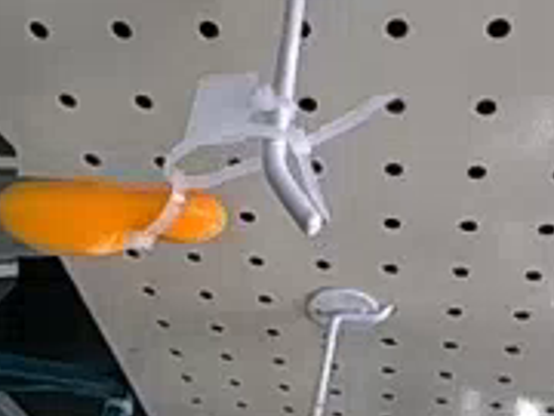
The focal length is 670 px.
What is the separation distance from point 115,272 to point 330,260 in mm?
105

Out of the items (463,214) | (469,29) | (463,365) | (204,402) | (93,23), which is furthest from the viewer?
(204,402)

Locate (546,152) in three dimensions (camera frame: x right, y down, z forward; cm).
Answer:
(9.1, -1.9, 22.3)

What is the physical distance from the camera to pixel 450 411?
0.370 metres

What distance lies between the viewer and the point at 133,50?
220mm

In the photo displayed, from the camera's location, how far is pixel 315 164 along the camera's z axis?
24.5 cm

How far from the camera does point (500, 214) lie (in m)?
0.249

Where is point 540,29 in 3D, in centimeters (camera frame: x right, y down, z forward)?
(7.6, -5.1, 19.1)

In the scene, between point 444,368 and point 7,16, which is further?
point 444,368

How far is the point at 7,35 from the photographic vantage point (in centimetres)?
22.4

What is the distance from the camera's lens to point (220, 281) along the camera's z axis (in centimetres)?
30.9

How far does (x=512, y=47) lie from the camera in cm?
19.6

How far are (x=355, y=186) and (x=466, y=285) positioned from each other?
0.074 m

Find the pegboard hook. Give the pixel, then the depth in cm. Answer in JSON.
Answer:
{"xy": [293, 35], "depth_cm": 14.4}

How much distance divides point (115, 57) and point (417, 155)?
4.26 inches

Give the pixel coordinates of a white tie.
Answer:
[223,112]

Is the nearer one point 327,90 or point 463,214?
point 327,90

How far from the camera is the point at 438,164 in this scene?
235mm

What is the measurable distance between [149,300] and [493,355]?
0.171 meters
